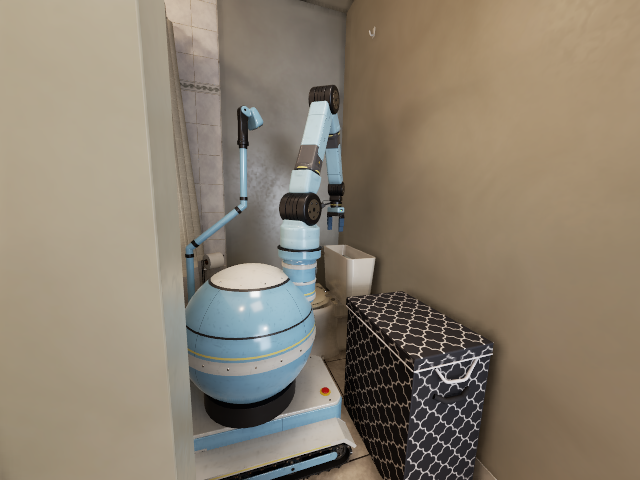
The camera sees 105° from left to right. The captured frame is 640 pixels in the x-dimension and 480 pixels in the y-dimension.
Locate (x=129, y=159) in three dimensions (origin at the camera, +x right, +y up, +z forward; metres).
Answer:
(-0.217, 0.092, 0.282)

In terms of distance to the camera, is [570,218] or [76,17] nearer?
[76,17]

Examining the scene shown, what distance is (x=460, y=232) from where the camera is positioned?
3.171 ft

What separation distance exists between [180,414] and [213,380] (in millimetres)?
451

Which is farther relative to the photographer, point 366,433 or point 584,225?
point 366,433

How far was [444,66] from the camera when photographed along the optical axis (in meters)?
1.018

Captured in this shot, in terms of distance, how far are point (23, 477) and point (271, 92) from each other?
6.654 feet

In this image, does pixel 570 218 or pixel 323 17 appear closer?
pixel 570 218

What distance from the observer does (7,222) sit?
25.8cm

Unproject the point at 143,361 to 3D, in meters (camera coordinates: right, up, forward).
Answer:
(-0.229, -0.157, 0.320)

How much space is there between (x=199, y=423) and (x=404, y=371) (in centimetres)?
76.8

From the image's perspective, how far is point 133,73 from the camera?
271 millimetres

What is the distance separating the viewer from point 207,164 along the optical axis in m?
1.739

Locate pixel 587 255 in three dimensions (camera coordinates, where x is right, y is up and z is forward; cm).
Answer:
(66.7, -3.9, 61.6)

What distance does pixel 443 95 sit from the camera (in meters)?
1.027

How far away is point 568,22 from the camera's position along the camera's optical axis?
2.095 feet

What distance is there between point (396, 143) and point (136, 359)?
4.541 feet

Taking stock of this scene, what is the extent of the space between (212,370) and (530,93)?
127.2 centimetres

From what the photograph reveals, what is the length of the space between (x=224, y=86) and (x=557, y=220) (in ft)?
6.371

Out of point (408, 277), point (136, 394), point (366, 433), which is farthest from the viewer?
point (408, 277)

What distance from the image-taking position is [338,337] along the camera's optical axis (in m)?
1.686

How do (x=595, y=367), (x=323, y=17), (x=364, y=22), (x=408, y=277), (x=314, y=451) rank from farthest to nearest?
(x=323, y=17), (x=364, y=22), (x=408, y=277), (x=314, y=451), (x=595, y=367)

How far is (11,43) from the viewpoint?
238 mm
